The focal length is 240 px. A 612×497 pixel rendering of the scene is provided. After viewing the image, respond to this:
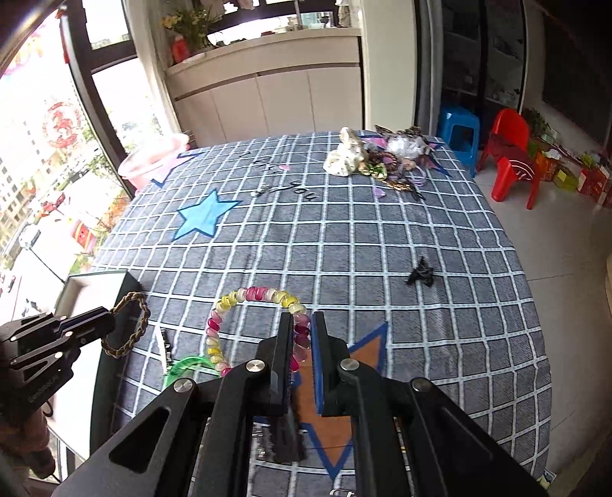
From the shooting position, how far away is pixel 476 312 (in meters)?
0.21

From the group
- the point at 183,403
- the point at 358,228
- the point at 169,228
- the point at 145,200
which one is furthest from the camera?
the point at 145,200

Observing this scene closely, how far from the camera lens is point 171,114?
1073 mm

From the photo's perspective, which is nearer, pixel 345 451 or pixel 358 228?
pixel 345 451

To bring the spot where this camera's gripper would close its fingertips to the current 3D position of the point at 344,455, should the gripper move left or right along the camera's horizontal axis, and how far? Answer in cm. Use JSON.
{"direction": "right", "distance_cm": 3.8}

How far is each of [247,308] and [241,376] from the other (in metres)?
0.19

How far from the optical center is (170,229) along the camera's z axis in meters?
0.37

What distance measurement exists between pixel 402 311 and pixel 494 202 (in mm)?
1432

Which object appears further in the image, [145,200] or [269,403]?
[145,200]

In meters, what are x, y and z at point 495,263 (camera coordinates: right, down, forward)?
(0.272, 0.003, 0.244)

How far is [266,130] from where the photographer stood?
1.30 metres

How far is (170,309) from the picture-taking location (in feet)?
0.88

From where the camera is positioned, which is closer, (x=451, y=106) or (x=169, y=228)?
(x=169, y=228)

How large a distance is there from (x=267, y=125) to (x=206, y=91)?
1.486 ft

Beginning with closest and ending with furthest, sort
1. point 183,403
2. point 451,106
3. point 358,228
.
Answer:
point 183,403 < point 358,228 < point 451,106

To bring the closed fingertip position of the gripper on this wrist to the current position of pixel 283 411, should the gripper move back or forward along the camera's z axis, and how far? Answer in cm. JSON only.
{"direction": "back", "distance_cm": 6.9}

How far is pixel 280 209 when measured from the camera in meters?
0.35

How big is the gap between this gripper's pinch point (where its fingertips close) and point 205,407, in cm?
7.7

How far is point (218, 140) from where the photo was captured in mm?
1342

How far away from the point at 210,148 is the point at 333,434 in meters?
0.67

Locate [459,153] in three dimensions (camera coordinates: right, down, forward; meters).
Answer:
(1.019, -0.685, 1.124)

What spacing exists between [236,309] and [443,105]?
1580 millimetres

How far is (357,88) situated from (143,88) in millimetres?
1306

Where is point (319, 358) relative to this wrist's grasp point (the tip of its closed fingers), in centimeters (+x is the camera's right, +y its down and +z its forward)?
(0.6, -0.1, -4.9)

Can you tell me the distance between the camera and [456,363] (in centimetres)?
18.4

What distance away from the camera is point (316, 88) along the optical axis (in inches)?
41.29

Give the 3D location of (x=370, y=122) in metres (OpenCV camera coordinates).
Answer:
(0.392, -0.770, 1.107)
